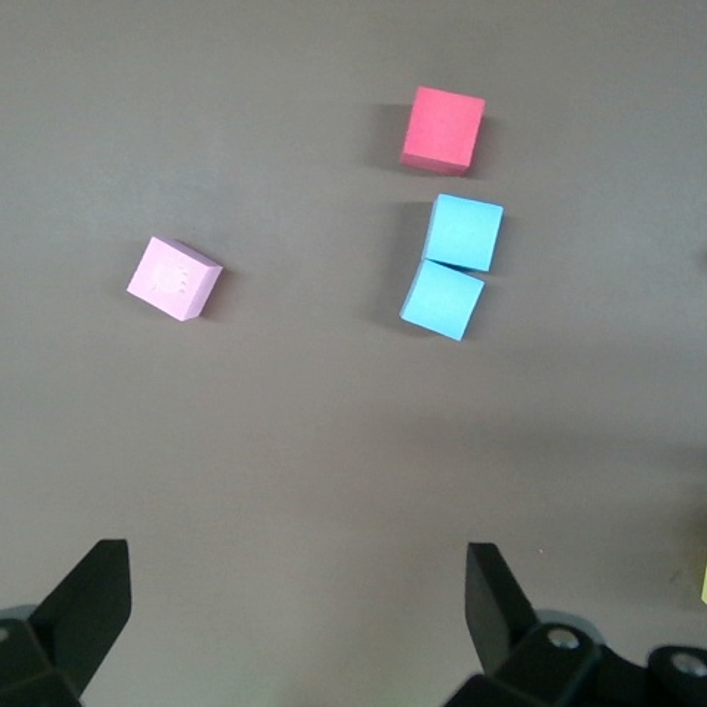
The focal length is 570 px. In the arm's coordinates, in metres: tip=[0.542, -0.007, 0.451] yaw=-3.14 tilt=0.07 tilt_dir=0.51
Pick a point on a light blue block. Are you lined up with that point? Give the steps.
Light blue block: pixel (444, 293)
Going straight down, the gripper lands at: (348, 366)
Offset right in the image ≈ 0.093 m
Offset up in the image ≈ 0.077 m
Image right, in the arm's axes = (cos(yaw), sin(yaw)) = (cos(-3.14), sin(-3.14)) = (-1.000, -0.002)
Image up, in the arm's axes = (-sin(yaw), cos(yaw)) = (0.002, -1.000)
Move = offset right * image right + offset up * image up = 0.093 * (-1.000, -0.002) + 0.077 * (0.002, -1.000) = (-0.093, -0.077) m
Goal = tip + move = (0.542, -0.007) + (-0.093, -0.077) = (0.449, -0.084) m
Distance to move = sqrt((-0.093)^2 + (-0.077)^2) = 0.121 m
Lined up (within 0.02 m)? 0.121 >= 0.02, so no
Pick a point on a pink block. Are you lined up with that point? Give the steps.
Pink block: pixel (173, 279)
Going straight down, the gripper lands at: (348, 366)
Offset right in the image ≈ -0.167 m
Offset up in the image ≈ 0.095 m
Image right, in the arm's axes = (cos(yaw), sin(yaw)) = (cos(-3.14), sin(-3.14)) = (-1.000, -0.002)
Image up, in the arm's axes = (-sin(yaw), cos(yaw)) = (0.002, -1.000)
Move = offset right * image right + offset up * image up = -0.167 * (-1.000, -0.002) + 0.095 * (0.002, -1.000) = (0.167, -0.095) m
Goal = tip + move = (0.542, -0.007) + (0.167, -0.095) = (0.709, -0.102) m
Distance to move = sqrt(0.167^2 + (-0.095)^2) = 0.192 m
Lined up (within 0.02 m)? 0.192 >= 0.02, so no
